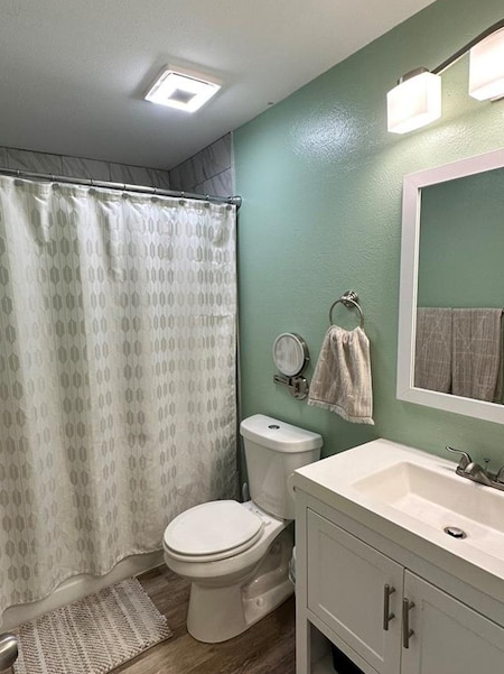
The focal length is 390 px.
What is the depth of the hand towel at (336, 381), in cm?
151.6
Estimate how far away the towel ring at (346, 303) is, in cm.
156.3
